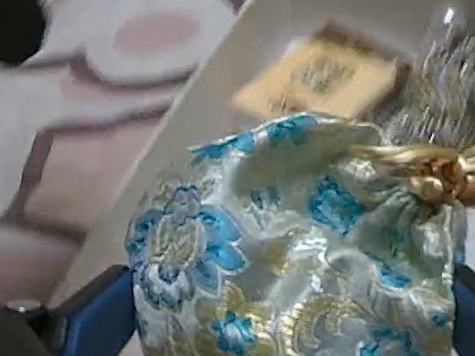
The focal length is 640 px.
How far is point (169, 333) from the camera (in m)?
0.125
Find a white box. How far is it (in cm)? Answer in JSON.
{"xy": [195, 106], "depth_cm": 28.1}
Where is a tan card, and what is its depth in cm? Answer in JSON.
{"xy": [325, 80], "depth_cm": 30.0}
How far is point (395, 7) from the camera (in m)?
0.326
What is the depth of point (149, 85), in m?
0.345
